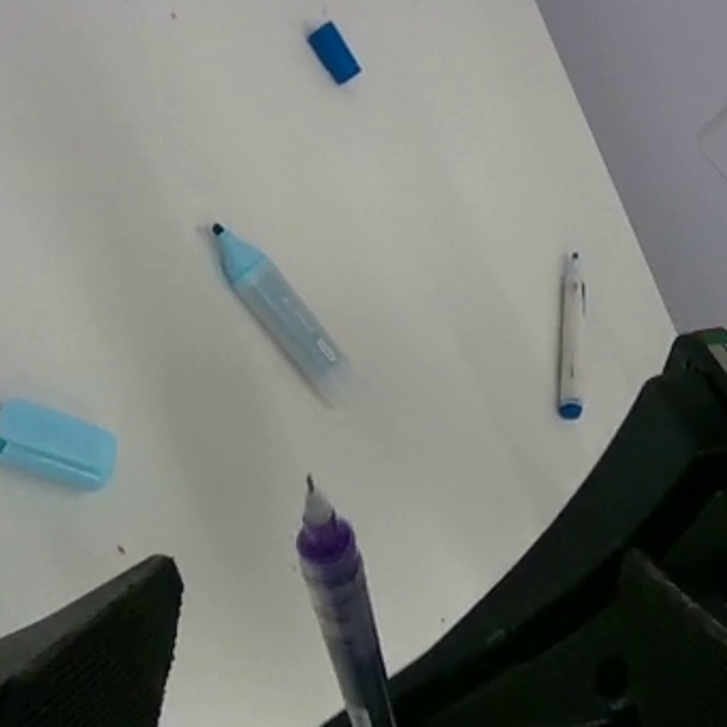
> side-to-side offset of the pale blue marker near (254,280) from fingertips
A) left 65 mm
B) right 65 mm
A) left 65 mm
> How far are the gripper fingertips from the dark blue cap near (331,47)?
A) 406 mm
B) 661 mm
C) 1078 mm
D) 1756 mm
A) 406 mm
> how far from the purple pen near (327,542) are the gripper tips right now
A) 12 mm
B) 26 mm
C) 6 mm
B) 26 mm
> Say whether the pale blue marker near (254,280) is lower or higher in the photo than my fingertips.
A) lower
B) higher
B) higher
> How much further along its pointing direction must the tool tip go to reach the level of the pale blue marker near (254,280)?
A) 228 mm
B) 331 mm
A) 228 mm
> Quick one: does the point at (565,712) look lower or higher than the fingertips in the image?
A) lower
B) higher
A) lower
